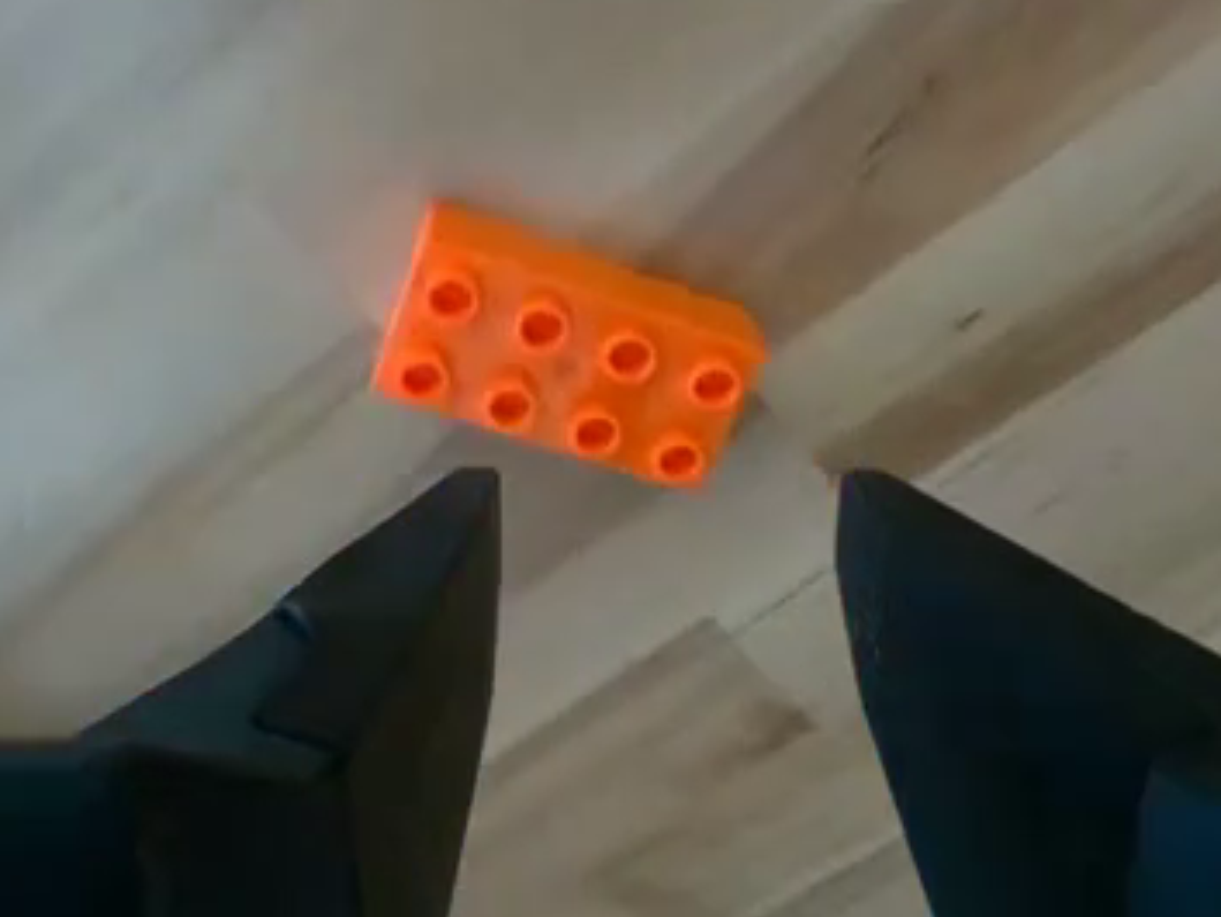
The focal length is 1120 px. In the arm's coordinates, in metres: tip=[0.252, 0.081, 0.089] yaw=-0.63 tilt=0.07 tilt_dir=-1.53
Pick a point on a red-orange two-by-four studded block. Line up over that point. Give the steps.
Red-orange two-by-four studded block: at (551, 344)
Going straight down, the gripper lands at: (621, 225)
Offset right in the image: about -0.012 m
Offset up in the image: about -0.015 m
Image right, in the arm's axes = (cos(yaw), sin(yaw)) = (cos(-0.63), sin(-0.63)) = (0.808, -0.589)
Image up, in the arm's axes = (-sin(yaw), cos(yaw)) = (0.589, 0.808)
Move = offset right * image right + offset up * image up = -0.012 * (0.808, -0.589) + (-0.015) * (0.589, 0.808) = (-0.019, -0.005) m
Goal = tip + move = (0.252, 0.081) + (-0.019, -0.005) = (0.233, 0.076) m
Length of the move = sqrt((-0.019)^2 + (-0.005)^2) = 0.01965 m
Lined up before moving (within 0.02 m)? 0.01965 < 0.02, so yes
